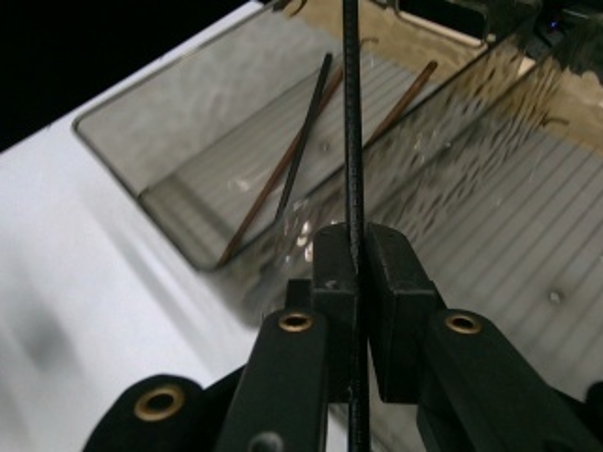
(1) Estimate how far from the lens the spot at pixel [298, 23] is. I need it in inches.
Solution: 12.8
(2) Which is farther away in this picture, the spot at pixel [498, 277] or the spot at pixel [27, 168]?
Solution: spot at pixel [27, 168]
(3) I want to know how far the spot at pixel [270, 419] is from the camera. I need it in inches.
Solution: 2.0
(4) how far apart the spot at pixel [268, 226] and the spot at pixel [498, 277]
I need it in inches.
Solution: 5.5
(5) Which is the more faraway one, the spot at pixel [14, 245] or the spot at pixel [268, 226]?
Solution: spot at pixel [14, 245]
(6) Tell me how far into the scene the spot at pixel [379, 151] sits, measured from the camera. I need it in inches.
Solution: 8.2
